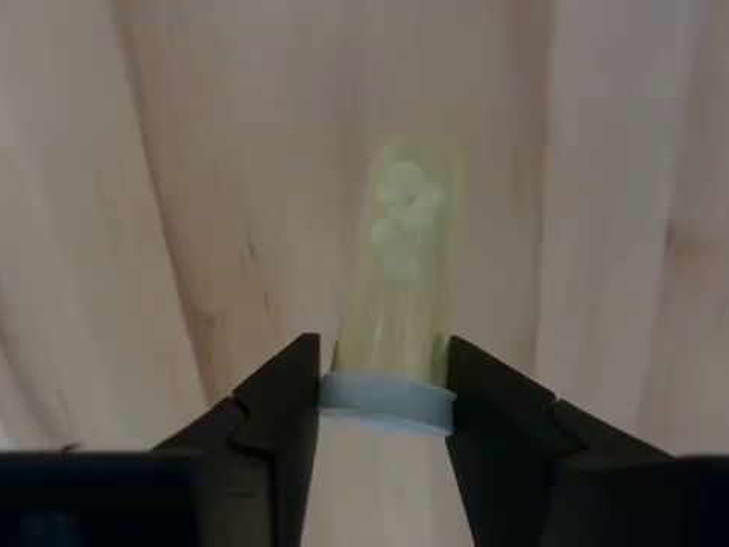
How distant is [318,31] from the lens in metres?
0.163

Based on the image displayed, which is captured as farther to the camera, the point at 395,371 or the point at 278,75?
the point at 278,75

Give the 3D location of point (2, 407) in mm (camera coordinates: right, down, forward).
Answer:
(-153, 57, 198)

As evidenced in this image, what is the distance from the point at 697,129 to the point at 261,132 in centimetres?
15.8

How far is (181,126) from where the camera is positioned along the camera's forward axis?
0.555 feet

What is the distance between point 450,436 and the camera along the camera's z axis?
92 mm

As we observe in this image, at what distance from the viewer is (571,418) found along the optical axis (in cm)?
7.0

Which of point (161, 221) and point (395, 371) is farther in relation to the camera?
point (161, 221)

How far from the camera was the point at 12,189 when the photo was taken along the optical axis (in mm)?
171

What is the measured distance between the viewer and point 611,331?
0.683 ft

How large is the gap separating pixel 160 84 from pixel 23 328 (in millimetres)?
111

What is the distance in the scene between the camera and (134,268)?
184mm

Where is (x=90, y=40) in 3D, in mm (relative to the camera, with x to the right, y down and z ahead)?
(-91, -77, 158)

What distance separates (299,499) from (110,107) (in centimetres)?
14.8

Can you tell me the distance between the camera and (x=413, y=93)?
172 millimetres

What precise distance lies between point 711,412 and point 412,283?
201mm

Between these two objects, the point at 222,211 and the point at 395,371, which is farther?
the point at 222,211
